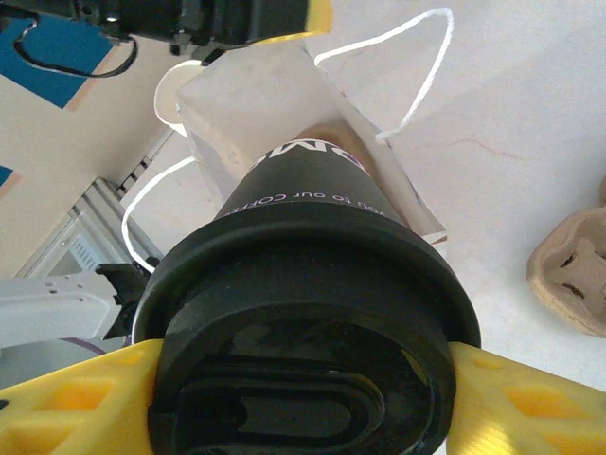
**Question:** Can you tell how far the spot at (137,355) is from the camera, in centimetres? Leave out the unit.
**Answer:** 8.1

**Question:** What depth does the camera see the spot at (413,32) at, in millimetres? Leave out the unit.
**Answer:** 541

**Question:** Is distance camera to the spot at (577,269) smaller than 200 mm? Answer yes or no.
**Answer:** no

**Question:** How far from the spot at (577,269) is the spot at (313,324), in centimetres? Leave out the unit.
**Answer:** 41.2

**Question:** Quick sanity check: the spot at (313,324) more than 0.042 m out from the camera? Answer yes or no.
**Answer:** yes

